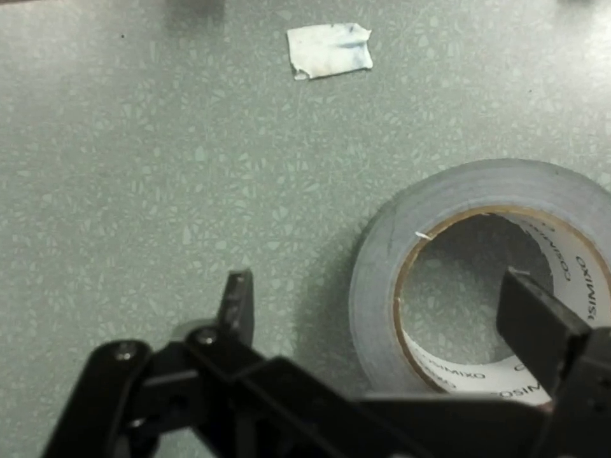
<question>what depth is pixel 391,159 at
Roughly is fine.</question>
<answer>Close to 238 millimeters.</answer>
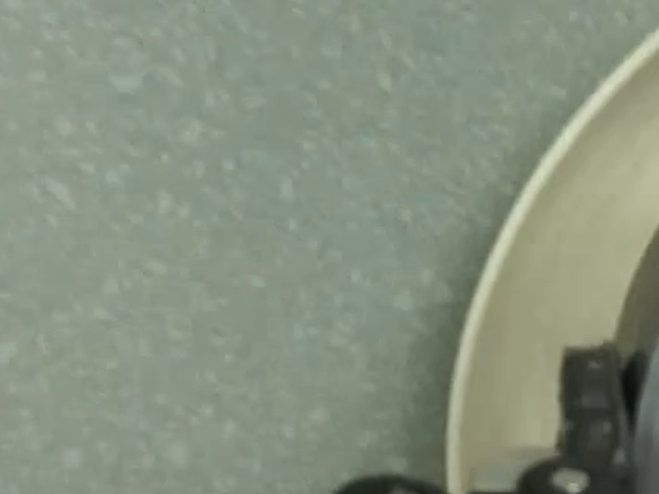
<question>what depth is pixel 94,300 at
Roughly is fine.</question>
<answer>Close to 285 millimeters.</answer>
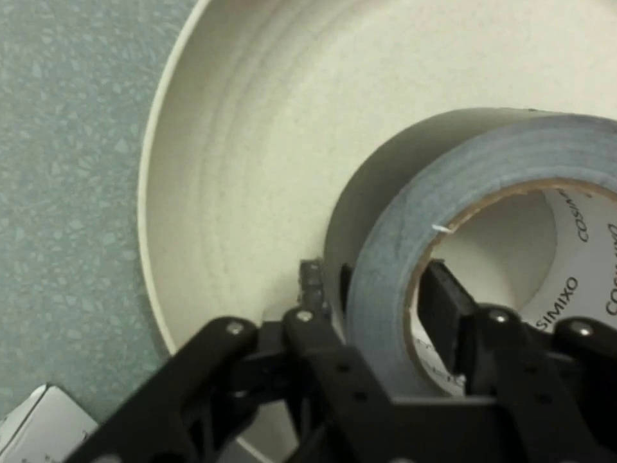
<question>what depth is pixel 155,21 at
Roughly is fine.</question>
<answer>Close to 166 millimeters.</answer>
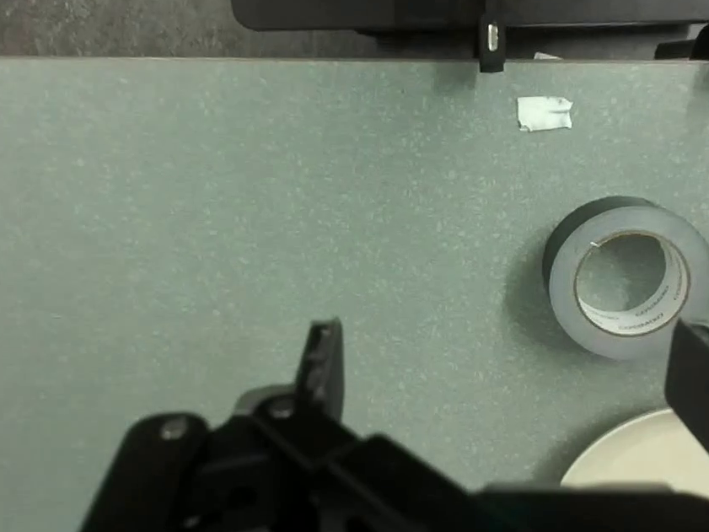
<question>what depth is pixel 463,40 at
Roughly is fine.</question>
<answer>Close to 494 millimeters.</answer>
